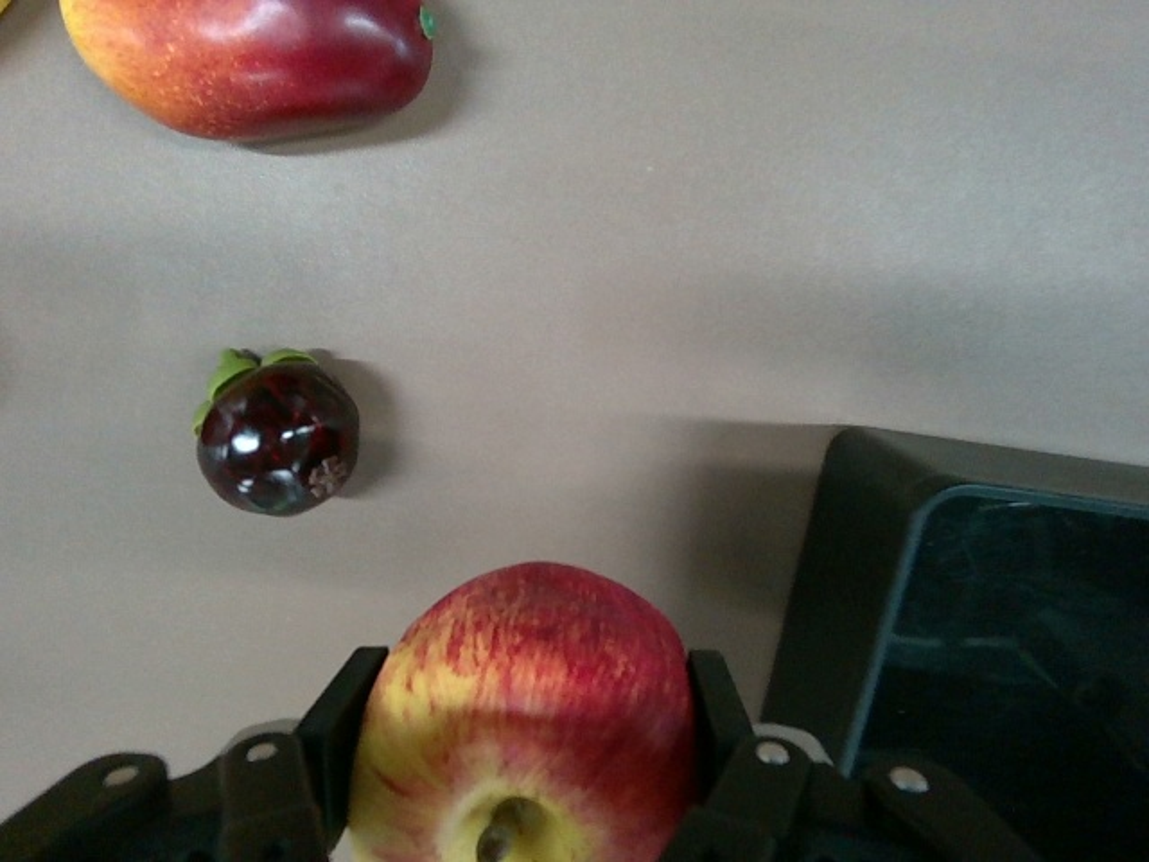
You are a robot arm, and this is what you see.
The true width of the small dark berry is six centimetres.
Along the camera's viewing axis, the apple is twelve centimetres out.
